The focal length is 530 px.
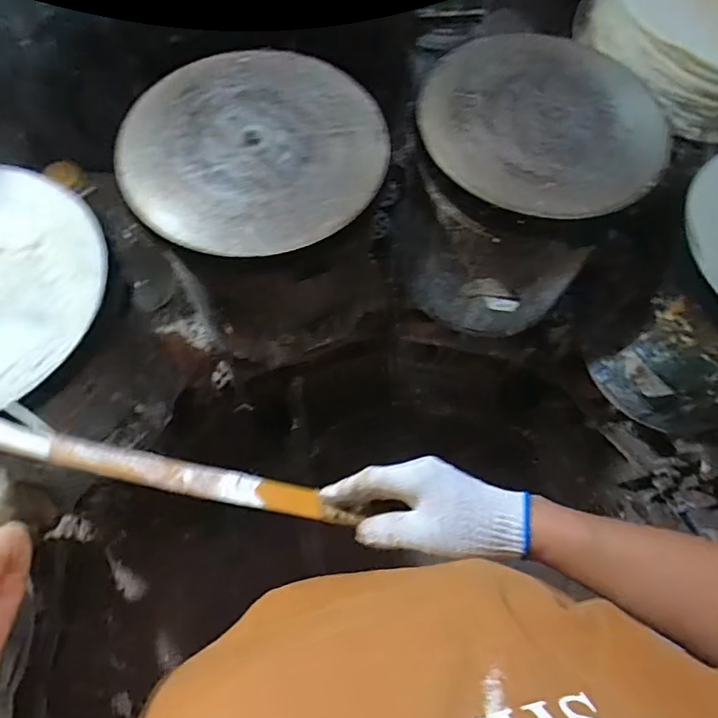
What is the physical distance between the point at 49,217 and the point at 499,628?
65.3cm

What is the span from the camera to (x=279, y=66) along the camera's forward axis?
0.716 meters

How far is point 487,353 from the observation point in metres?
1.214

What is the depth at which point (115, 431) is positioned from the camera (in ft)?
2.566

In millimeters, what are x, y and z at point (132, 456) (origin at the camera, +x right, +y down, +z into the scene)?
(-180, 77, 422)

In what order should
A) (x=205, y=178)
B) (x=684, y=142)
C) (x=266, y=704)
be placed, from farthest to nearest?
(x=684, y=142)
(x=205, y=178)
(x=266, y=704)

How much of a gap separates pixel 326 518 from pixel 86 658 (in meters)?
0.968

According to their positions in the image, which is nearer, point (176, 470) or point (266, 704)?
point (266, 704)

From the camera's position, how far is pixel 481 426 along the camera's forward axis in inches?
52.89

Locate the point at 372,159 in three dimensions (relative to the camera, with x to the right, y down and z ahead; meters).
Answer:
(0.017, -0.257, 0.685)

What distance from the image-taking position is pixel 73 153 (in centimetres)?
99.6

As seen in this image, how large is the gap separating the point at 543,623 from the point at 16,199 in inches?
27.95

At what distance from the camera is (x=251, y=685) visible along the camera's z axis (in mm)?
276

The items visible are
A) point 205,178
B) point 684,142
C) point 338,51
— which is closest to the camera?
point 205,178

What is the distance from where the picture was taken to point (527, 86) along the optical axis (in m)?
0.708

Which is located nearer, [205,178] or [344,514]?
[344,514]

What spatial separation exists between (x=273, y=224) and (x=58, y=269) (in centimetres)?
25.9

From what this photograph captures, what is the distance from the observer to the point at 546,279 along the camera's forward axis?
2.678 feet

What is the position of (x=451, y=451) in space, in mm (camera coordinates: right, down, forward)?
(248, 248, 1417)

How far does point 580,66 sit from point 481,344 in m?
0.618

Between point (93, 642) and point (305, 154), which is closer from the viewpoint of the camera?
point (305, 154)

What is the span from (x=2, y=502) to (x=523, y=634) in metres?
0.871

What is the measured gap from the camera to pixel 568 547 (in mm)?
391
